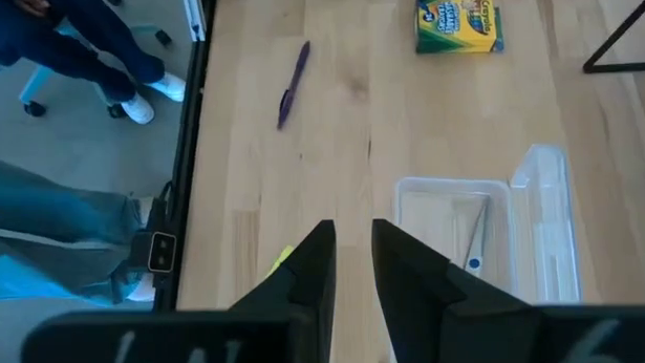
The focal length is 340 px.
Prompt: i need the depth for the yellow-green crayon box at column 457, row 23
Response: about 0.446 m

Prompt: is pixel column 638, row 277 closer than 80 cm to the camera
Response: yep

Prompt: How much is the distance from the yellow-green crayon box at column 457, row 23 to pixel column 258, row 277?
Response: about 0.416 m

